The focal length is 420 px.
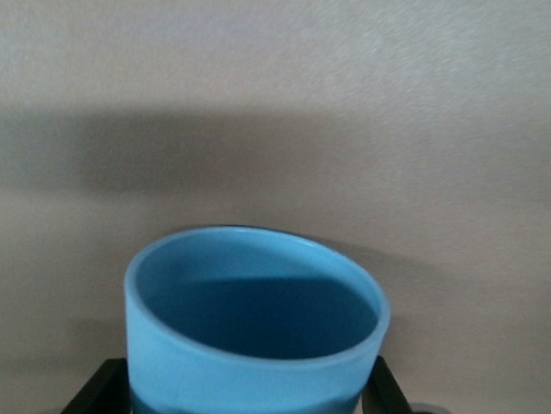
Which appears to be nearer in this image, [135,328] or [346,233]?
[135,328]

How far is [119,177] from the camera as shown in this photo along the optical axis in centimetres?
15.2

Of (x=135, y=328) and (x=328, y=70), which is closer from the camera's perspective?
(x=135, y=328)

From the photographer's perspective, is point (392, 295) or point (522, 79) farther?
point (392, 295)

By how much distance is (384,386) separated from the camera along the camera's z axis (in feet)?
0.423

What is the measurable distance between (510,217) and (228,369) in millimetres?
114

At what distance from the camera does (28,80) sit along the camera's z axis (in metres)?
0.147

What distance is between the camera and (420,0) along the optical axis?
0.442ft

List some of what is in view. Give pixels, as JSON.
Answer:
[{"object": "cup", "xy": [255, 358]}]

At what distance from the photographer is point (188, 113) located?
146 millimetres

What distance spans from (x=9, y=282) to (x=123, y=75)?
97 mm

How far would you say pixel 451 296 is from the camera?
0.525 ft

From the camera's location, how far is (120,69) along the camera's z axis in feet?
0.469

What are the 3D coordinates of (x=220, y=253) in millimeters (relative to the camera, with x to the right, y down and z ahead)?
(-20, 17, 156)

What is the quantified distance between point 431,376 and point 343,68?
127mm

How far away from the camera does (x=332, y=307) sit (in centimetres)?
15.4

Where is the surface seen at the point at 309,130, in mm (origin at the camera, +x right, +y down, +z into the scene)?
(12, -26, 146)

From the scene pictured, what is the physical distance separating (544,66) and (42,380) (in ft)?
0.760
